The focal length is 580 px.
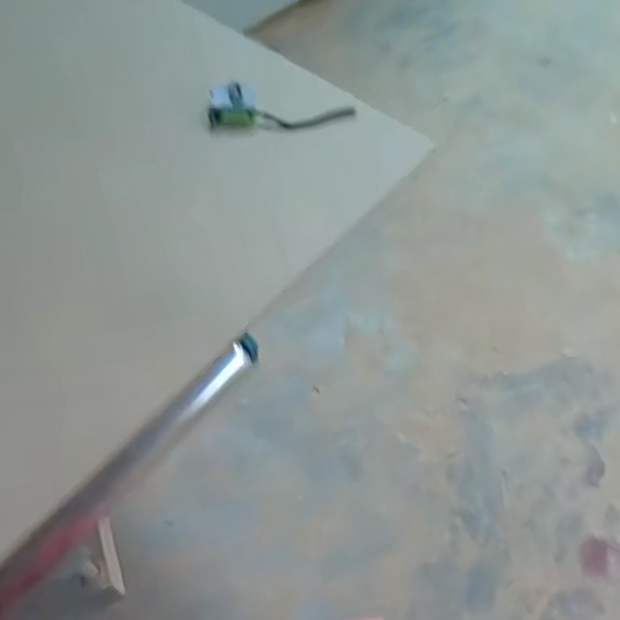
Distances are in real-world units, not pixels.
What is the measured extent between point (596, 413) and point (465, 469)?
409 millimetres

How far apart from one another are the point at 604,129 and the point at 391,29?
3.378ft

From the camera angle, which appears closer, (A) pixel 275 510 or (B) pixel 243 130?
(B) pixel 243 130

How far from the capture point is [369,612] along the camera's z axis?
4.139 feet

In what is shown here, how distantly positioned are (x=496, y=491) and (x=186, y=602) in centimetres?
75.4

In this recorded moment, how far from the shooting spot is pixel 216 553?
1346 millimetres

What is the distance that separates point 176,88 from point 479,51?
2065 mm

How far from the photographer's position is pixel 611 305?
1.719m

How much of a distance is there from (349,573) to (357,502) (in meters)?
0.152

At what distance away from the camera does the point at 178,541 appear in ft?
4.367

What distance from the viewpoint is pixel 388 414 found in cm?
146.9

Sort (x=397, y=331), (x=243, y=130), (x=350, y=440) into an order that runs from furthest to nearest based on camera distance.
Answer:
(x=397, y=331) > (x=350, y=440) > (x=243, y=130)

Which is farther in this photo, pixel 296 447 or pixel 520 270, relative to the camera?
pixel 520 270

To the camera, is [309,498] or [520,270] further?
[520,270]

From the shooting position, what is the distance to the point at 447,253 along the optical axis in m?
1.822

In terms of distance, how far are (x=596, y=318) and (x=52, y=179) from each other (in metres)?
1.465

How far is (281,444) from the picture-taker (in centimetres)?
142.1

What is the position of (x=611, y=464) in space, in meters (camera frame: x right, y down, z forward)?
(0.745, 0.382, 1.444)

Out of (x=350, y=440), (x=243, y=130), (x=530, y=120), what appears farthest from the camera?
(x=530, y=120)

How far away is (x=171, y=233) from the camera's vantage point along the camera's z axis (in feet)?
2.678

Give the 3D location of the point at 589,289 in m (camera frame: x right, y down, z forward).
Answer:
(0.835, -0.061, 1.746)

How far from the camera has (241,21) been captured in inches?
103.47

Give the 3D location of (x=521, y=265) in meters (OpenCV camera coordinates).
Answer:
(0.628, -0.131, 1.738)
